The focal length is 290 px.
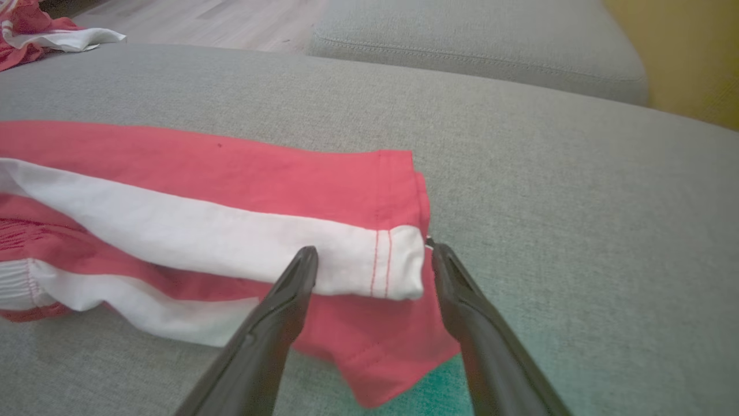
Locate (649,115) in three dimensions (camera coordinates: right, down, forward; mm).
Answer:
(274, -114, 266)

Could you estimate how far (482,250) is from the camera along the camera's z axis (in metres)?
0.154

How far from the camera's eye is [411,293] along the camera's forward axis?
0.327 ft

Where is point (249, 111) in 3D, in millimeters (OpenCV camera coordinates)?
(-96, -96, 225)

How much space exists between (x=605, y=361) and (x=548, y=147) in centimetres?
15.0

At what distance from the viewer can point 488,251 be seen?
0.503 feet

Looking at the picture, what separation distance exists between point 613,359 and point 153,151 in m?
0.237

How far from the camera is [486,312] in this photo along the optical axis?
0.075 meters

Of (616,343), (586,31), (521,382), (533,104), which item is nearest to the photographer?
(521,382)

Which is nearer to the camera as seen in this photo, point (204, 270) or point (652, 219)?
point (204, 270)

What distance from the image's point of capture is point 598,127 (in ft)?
0.770

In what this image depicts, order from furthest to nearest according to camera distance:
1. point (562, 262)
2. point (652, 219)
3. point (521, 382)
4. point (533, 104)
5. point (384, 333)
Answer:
point (533, 104) → point (652, 219) → point (562, 262) → point (384, 333) → point (521, 382)

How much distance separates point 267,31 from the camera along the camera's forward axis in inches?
50.51

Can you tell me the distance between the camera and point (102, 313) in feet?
0.441

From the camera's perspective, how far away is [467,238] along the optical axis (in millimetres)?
158

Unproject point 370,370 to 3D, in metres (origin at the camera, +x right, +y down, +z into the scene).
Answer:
(0.000, 0.048, 0.098)

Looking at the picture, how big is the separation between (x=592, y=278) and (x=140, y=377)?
223 mm

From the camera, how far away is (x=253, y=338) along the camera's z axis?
0.229 feet

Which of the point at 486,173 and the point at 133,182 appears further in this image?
the point at 486,173

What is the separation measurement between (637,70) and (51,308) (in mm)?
670

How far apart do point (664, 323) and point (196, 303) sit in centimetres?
22.6

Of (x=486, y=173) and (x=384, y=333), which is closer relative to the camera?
(x=384, y=333)

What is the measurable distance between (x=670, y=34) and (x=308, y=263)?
2.167 ft
